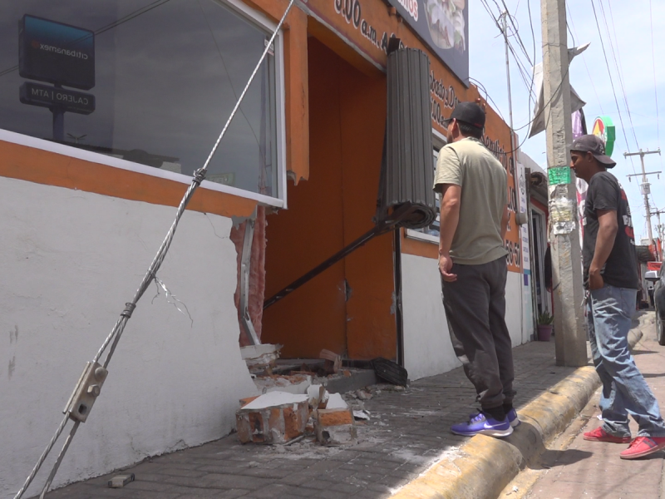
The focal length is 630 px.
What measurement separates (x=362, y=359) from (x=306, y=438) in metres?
2.59

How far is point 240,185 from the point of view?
173 inches

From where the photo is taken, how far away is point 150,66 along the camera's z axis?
3.86 meters

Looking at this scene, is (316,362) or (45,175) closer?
(45,175)

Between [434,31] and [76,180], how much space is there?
19.3 ft

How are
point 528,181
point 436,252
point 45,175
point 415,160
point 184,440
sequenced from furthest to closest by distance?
point 528,181
point 436,252
point 415,160
point 184,440
point 45,175

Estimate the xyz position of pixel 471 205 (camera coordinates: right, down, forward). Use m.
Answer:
(0.86, -0.27, 3.88)

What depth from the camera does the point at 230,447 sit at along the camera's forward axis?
12.0 ft

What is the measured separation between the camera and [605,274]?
4.05 meters

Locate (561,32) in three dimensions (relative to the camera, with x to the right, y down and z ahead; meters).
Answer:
(3.07, -2.91, 8.44)

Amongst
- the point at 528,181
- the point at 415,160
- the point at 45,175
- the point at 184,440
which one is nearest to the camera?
the point at 45,175

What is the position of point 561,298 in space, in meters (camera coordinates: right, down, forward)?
(2.93, 0.62, 8.05)

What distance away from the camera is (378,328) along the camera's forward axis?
6.37 metres

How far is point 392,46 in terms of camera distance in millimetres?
6359

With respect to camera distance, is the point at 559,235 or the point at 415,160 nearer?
the point at 415,160

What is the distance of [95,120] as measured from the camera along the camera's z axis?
333 centimetres

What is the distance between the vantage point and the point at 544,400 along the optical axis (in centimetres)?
519

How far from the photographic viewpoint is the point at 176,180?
12.1 ft

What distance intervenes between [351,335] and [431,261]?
1587 mm

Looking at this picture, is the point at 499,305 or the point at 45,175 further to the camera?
the point at 499,305

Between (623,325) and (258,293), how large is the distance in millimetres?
2462

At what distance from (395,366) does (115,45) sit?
12.5 feet

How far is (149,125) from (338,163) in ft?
10.4
